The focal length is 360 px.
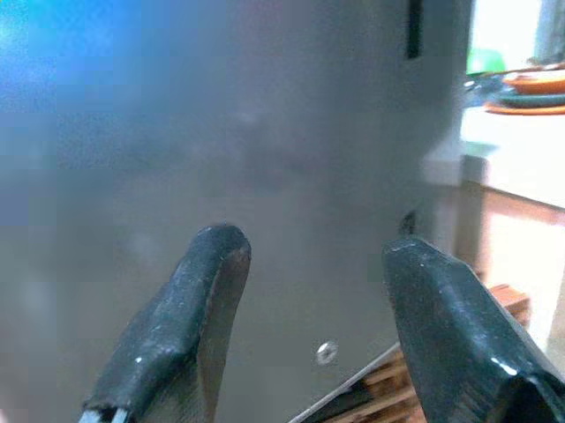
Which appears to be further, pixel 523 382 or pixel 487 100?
pixel 487 100

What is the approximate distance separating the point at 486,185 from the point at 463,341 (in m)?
0.481

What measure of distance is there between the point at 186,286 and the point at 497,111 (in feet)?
3.155

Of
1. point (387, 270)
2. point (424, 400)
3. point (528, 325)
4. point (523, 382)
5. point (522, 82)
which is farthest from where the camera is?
point (522, 82)

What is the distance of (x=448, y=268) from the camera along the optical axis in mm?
74

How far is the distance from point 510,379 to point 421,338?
24 mm

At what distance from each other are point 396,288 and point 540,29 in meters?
1.100

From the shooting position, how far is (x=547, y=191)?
0.412 metres

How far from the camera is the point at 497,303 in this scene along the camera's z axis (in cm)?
6.6

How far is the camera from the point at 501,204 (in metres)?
0.464

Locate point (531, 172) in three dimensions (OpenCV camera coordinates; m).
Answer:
(0.291, -0.046, 0.426)

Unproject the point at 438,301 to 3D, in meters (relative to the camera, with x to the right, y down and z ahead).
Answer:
(0.029, 0.017, 0.068)

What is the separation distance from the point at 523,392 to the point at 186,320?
0.053 m

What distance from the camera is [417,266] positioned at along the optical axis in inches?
3.14

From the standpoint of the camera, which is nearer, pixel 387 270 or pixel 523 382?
pixel 523 382

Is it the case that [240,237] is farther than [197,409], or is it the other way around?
[240,237]

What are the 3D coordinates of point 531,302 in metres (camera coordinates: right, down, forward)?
(0.316, 0.119, 0.461)

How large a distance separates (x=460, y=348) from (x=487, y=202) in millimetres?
485

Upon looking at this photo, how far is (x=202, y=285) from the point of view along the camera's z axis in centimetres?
6.7

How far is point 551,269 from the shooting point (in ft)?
1.414

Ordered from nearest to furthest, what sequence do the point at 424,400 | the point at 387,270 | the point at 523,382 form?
1. the point at 523,382
2. the point at 424,400
3. the point at 387,270

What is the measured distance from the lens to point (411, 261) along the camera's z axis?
0.273 feet

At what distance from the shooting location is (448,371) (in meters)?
0.065
